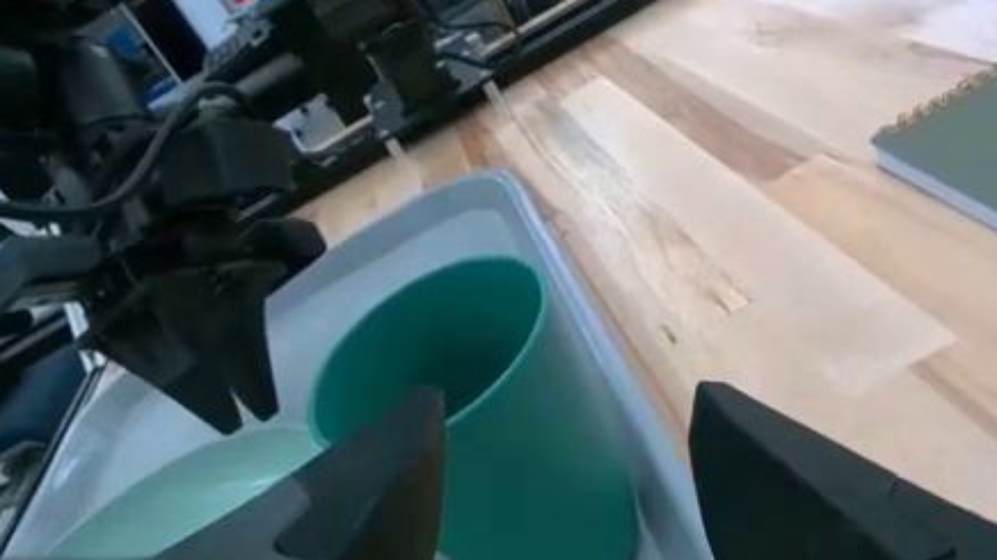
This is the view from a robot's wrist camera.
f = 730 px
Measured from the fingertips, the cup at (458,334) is sixteen centimetres away.
